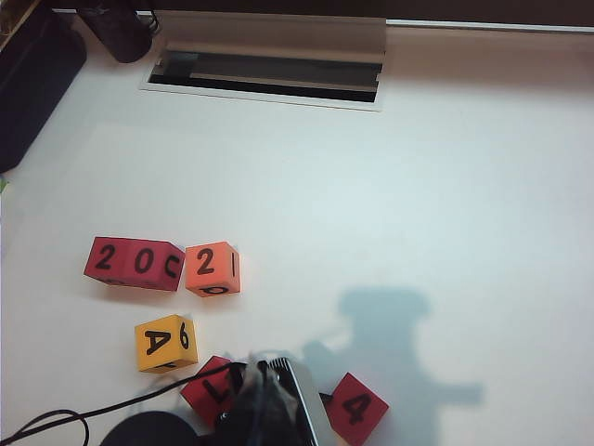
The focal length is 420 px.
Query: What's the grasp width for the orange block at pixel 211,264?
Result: 6 cm
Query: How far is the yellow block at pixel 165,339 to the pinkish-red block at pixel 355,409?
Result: 22 cm
